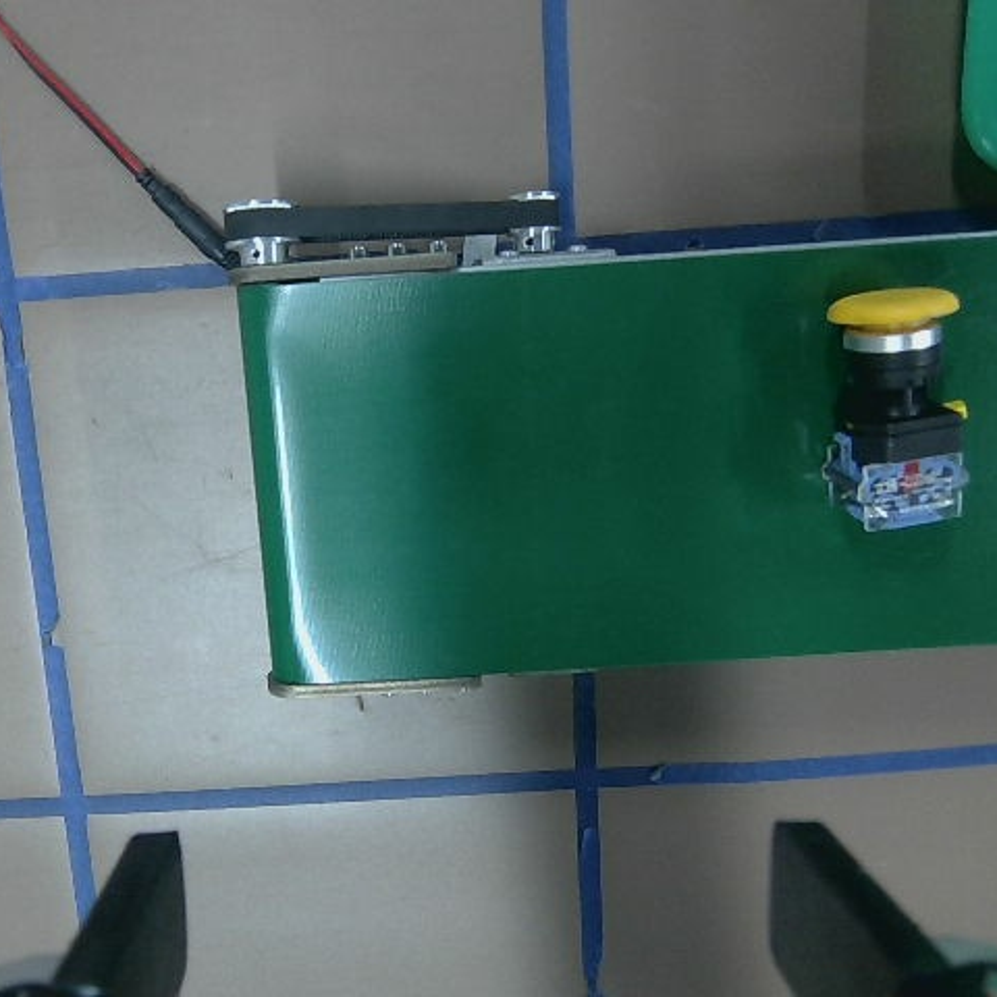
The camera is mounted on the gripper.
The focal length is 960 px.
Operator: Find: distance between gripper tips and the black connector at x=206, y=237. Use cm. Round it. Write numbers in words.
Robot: thirty-one centimetres
